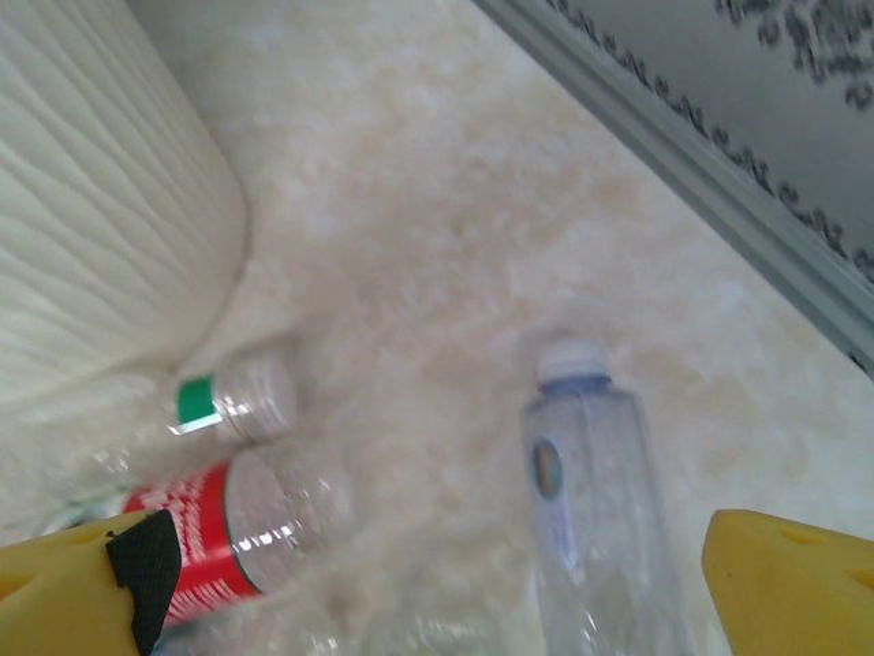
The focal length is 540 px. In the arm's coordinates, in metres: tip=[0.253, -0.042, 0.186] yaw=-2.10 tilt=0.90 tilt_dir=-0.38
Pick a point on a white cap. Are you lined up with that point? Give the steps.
White cap: at (572, 361)
Going straight down, the gripper lands at: (506, 565)
Error right in the image ≈ 0.038 m
Error up in the image ≈ 0.087 m
Image right, in the arm's axes = (cos(yaw), sin(yaw)) = (cos(-2.10), sin(-2.10)) = (-0.505, -0.863)
Image up, in the arm's axes = (-sin(yaw), cos(yaw)) = (0.863, -0.505)
Move = error right × image right + error up × image up = 0.038 × (-0.505, -0.863) + 0.087 × (0.863, -0.505) = (0.056, -0.077) m
Target = tip + move = (0.253, -0.042) + (0.056, -0.077) = (0.309, -0.119) m
Distance to move = √(0.056² + (-0.077)²) = 0.095 m
Lined up (within 0.02 m)? 0.095 ≥ 0.02, so no
